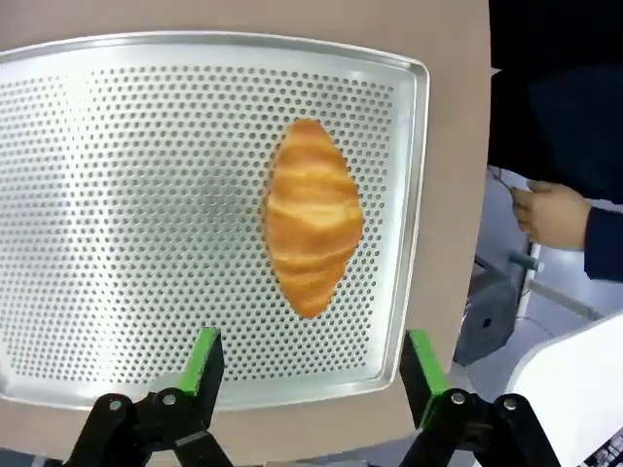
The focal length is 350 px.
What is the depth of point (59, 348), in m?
0.240
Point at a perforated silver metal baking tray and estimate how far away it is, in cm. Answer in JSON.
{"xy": [139, 138], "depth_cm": 22.6}
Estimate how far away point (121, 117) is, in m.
0.219
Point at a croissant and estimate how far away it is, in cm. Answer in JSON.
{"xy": [314, 216], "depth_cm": 22.4}
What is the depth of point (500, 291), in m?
0.985
